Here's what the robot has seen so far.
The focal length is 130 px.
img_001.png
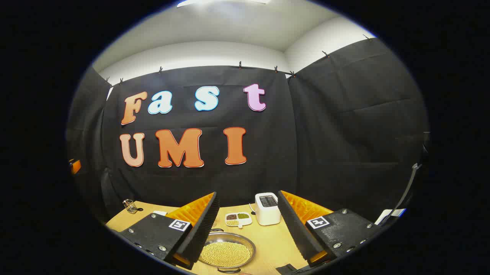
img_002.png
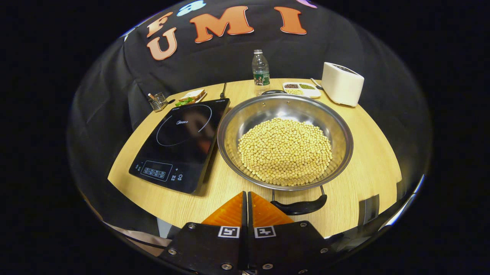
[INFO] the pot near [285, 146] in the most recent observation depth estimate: 8.8 in.
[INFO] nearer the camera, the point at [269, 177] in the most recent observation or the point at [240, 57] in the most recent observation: The point at [269, 177] in the most recent observation.
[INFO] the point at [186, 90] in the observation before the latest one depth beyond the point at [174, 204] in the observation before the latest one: 4.8 in.
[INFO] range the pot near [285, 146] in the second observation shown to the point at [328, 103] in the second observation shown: 12.0 in.
